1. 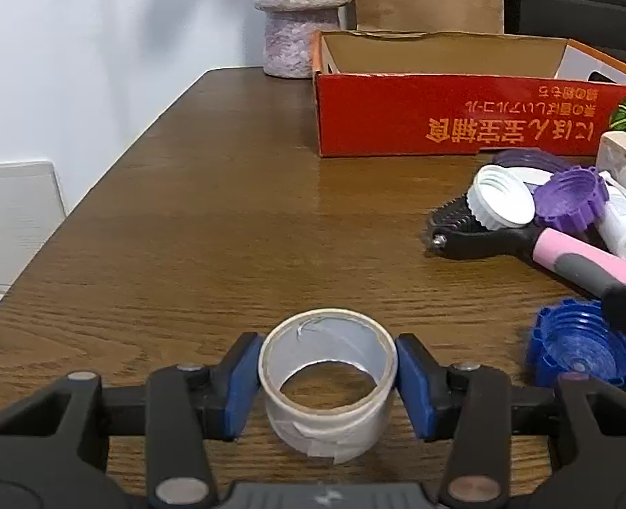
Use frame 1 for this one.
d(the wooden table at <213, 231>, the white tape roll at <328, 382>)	14.4 centimetres
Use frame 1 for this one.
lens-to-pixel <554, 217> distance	27.1 centimetres
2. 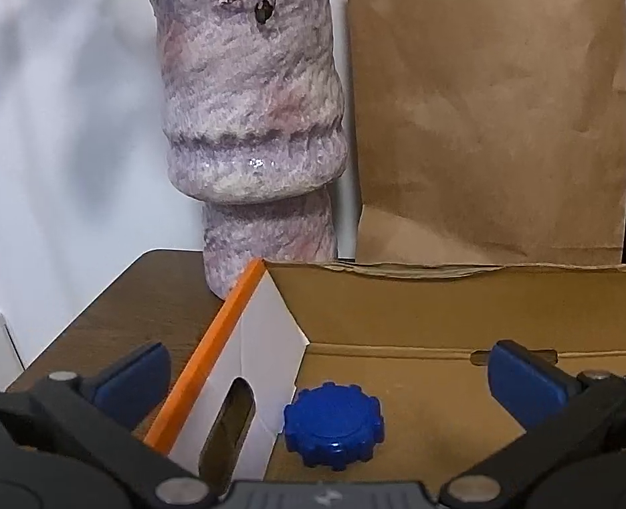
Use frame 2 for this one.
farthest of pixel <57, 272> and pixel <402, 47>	Pixel <57, 272>
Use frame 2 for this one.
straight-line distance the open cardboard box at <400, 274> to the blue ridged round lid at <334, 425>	9.6 centimetres
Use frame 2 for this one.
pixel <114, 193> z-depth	50.6 centimetres
